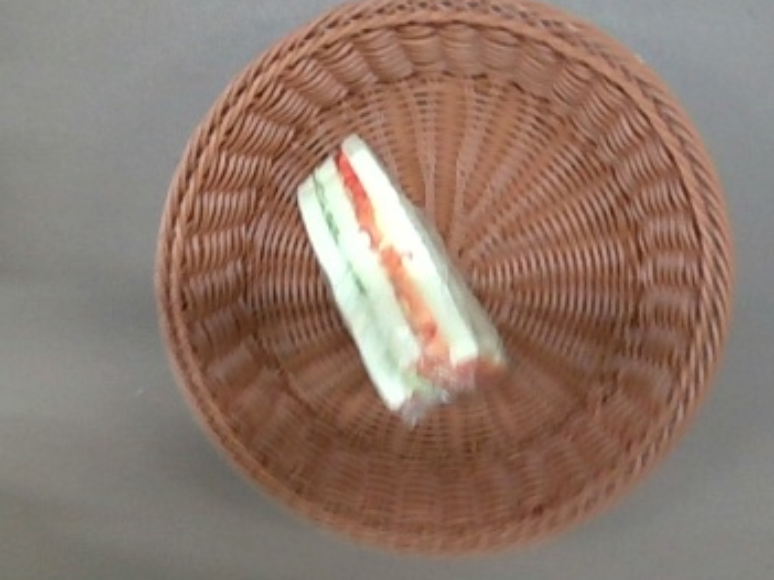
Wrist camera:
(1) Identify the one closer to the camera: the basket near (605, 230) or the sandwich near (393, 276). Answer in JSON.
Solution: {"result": "sandwich"}
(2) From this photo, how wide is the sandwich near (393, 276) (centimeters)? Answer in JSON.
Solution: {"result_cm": 5.7}
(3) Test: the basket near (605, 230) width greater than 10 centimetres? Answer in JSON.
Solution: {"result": true}
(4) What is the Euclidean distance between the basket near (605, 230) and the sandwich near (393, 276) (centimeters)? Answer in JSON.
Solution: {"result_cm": 13.8}
